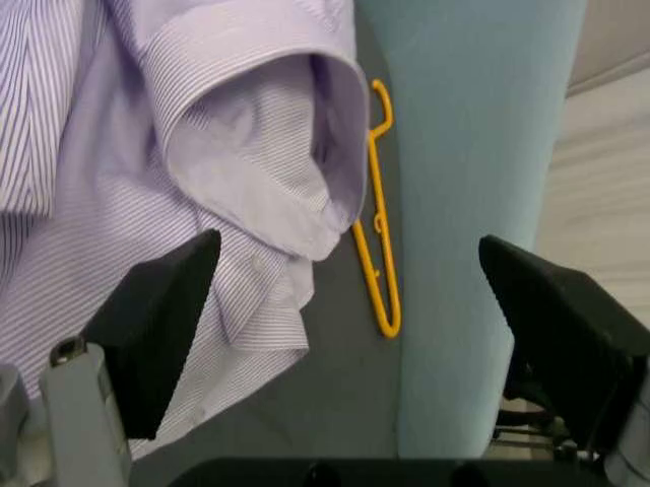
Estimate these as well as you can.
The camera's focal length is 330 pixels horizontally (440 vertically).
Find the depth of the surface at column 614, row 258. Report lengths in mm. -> 771
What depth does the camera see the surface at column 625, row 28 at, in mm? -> 842
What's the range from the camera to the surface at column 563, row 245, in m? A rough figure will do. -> 0.85
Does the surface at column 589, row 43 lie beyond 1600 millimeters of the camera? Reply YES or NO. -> NO
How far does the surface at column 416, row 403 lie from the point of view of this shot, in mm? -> 447
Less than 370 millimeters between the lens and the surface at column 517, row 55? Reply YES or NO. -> NO
